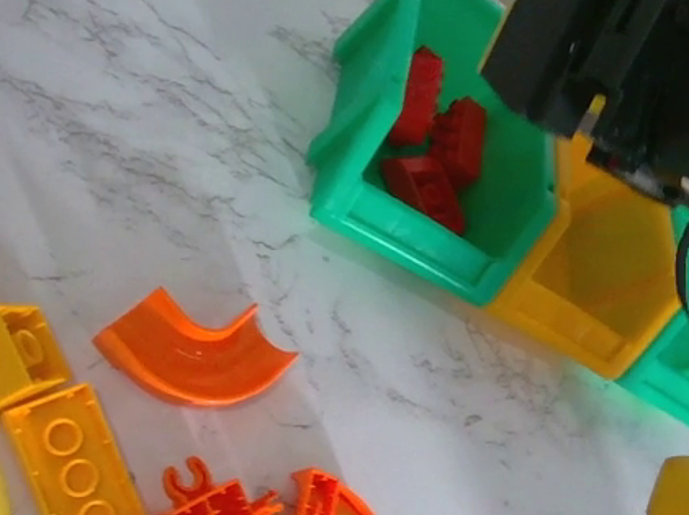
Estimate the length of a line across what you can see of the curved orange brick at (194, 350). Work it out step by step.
True size ~ 8.4 cm
Endpoints: (100, 333), (288, 367)
Size in the image = sqrt((288 - 100)**2 + (367 - 333)**2) = 191 px
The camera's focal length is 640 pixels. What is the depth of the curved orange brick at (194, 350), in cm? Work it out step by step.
Depth = focal length * true size / size in the image = 640 * 8.4 / 191 = 28.1 cm
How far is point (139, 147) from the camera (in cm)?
30.6
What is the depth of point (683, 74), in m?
0.229
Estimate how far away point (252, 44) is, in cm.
37.5
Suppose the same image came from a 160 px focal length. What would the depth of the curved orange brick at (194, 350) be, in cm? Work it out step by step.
Depth = focal length * true size / size in the image = 160 * 8.4 / 191 = 7.0 cm
